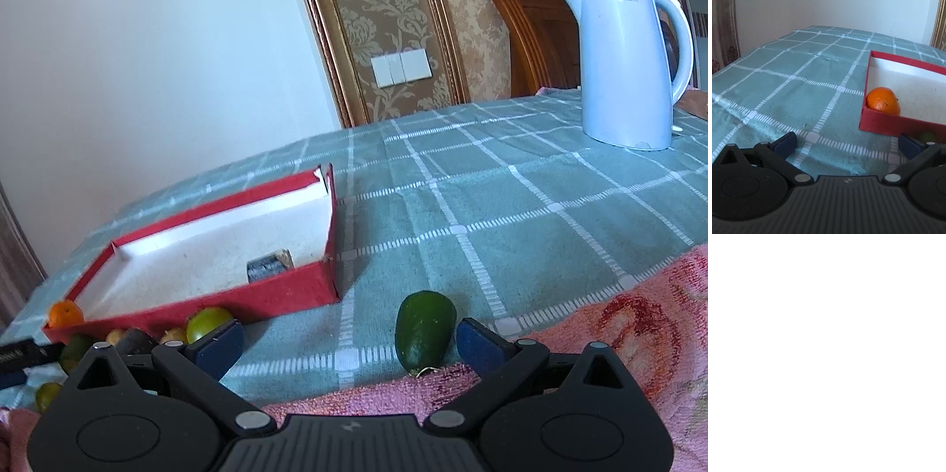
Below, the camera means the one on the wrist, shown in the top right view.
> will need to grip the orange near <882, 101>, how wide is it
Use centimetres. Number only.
3.7
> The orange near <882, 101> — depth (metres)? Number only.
0.157
